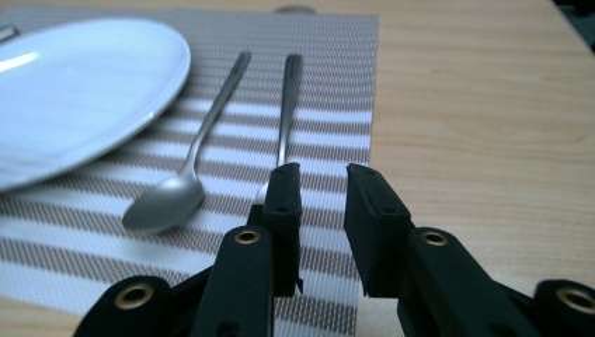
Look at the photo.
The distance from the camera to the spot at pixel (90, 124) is 21.2 centimetres.
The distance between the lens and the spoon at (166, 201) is 16.3 centimetres.
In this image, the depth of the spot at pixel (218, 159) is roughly 18.8 centimetres.
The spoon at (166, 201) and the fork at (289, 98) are 10.8 centimetres apart.
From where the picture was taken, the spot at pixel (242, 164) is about 18.4 centimetres away.
